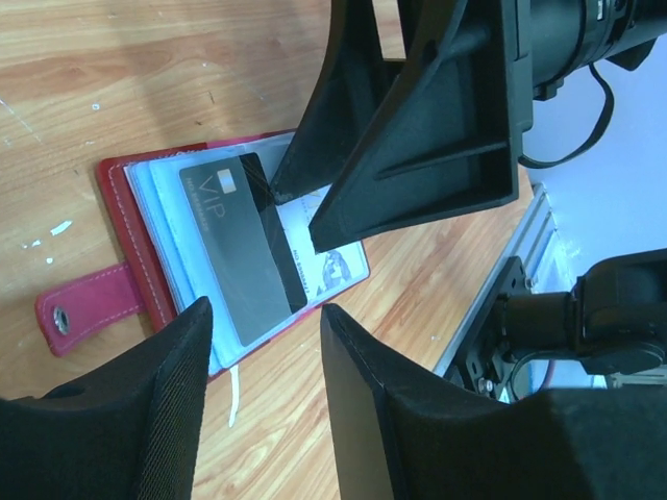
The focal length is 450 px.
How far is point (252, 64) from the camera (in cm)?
25.6
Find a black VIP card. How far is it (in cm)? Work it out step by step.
Position in the image: (226, 184)
Edge pixels: (217, 161), (275, 324)
Size in the image = sqrt((275 - 217)**2 + (324 - 161)**2) = 173 px
Physical size ~ 8.4 cm
Distance from the camera = focal length * physical size / size in the image = 450 * 8.4 / 173 = 21.8 cm
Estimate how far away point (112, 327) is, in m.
0.178
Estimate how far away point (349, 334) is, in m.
0.113
